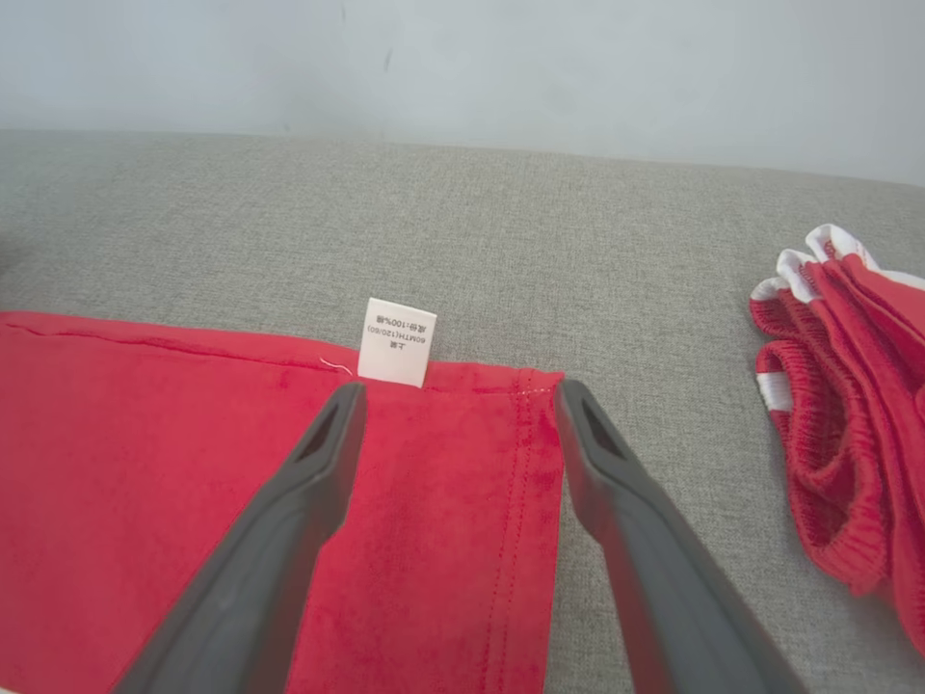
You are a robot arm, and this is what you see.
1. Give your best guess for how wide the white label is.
26 mm
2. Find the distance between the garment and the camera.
176 mm
